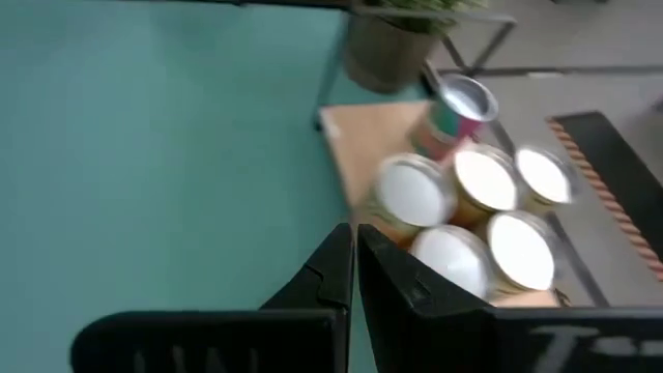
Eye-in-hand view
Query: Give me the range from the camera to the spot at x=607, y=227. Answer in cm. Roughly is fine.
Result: 144 cm
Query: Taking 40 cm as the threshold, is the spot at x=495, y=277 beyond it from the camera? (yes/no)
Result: no
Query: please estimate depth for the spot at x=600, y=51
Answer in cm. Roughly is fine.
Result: 215 cm
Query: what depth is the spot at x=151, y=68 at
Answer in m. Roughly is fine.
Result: 0.44 m
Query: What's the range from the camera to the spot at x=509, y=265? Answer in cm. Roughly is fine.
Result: 26 cm
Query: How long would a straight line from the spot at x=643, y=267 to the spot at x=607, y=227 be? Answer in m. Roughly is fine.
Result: 0.19 m
